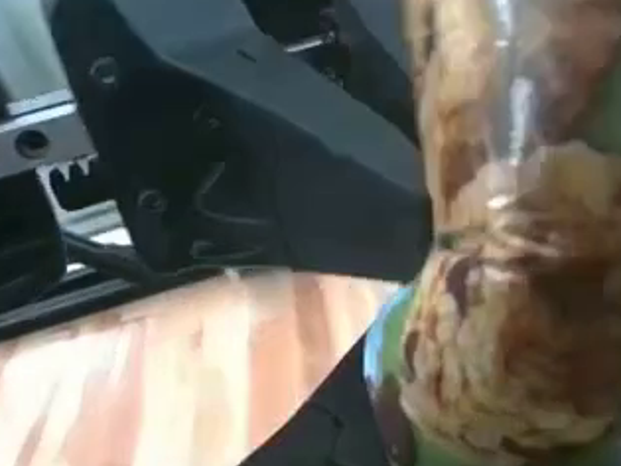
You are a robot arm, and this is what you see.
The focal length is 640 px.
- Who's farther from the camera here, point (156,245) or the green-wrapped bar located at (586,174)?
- point (156,245)
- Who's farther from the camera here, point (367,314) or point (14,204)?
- point (367,314)
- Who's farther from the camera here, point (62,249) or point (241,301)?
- point (241,301)
